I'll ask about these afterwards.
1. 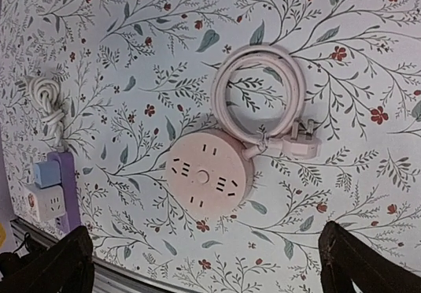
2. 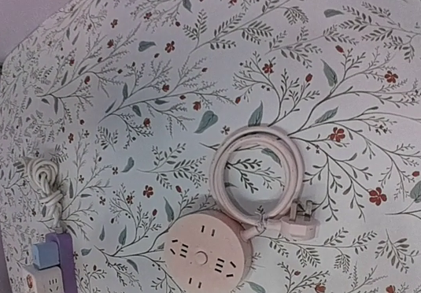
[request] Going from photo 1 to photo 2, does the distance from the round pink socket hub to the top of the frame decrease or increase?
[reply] increase
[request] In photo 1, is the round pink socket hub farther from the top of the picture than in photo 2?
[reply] no
